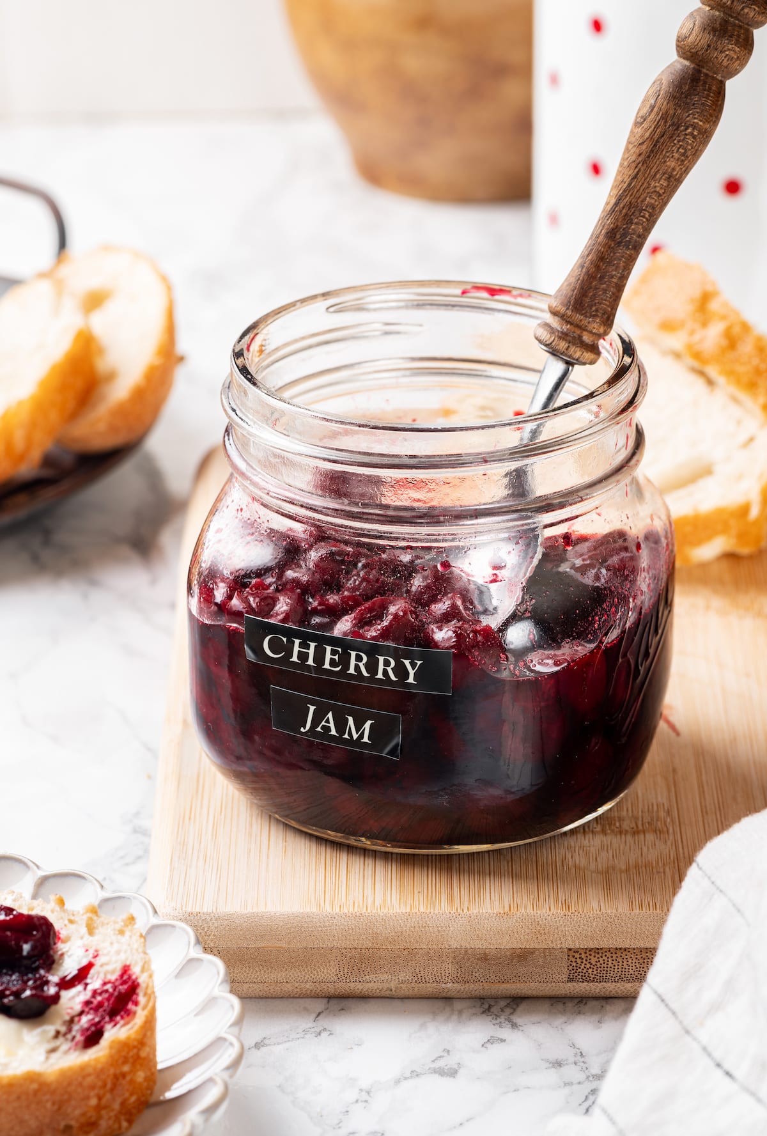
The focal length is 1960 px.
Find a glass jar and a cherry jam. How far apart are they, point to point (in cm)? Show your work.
Glass jar: at (429, 573), depth ≈ 35.9 cm
Cherry jam: at (463, 738), depth ≈ 35.9 cm
Offset in the image plane ≈ 3.1 cm
Depth offset = 35.9 − 35.9 = 0.0 cm
Total distance = √(offset in the image plane² + depth offset²) = √(3.1² + 0.0²) = 3.1 cm
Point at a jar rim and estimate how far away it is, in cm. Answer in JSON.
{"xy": [420, 296], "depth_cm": 41.3}
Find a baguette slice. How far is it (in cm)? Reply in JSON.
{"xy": [122, 346], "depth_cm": 52.2}
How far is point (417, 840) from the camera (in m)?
0.38
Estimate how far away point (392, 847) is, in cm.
38.1
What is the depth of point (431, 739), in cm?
35.9
